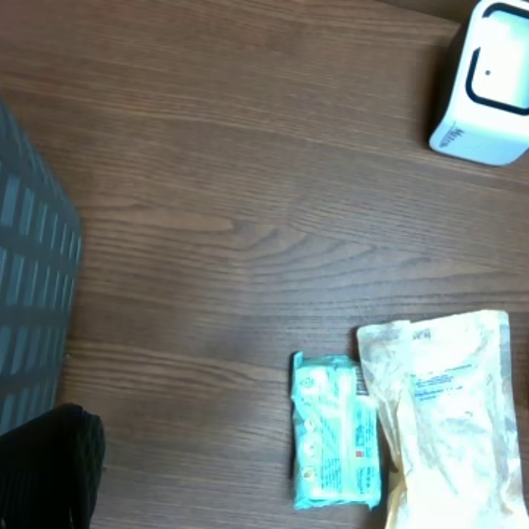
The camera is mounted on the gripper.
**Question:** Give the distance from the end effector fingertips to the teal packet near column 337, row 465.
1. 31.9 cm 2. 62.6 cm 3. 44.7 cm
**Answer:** 1

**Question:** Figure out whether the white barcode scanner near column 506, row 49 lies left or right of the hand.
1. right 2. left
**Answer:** 1

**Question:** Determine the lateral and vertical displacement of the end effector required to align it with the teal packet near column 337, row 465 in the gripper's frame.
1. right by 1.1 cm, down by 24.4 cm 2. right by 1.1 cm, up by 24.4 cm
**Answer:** 1

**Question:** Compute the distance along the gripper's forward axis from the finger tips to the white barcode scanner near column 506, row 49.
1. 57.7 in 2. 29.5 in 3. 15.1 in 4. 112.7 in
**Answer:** 3

